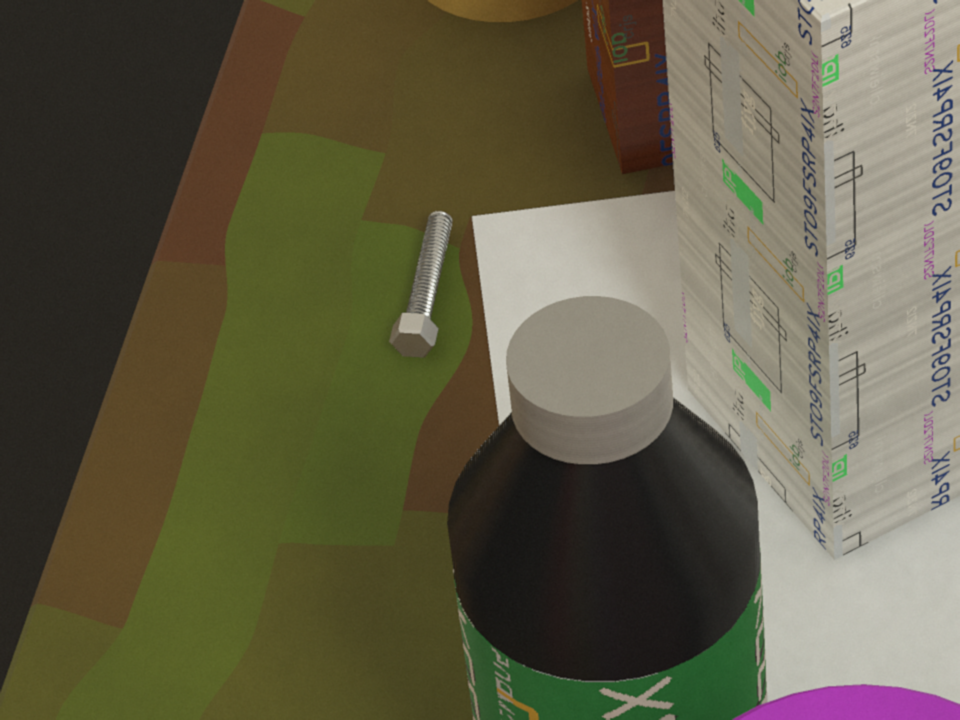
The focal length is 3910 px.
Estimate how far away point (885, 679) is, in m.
0.84
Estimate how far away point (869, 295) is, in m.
0.81
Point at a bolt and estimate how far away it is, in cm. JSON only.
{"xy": [417, 316], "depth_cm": 91.1}
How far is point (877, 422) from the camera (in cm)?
83.7
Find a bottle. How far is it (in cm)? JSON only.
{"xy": [606, 536], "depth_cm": 72.0}
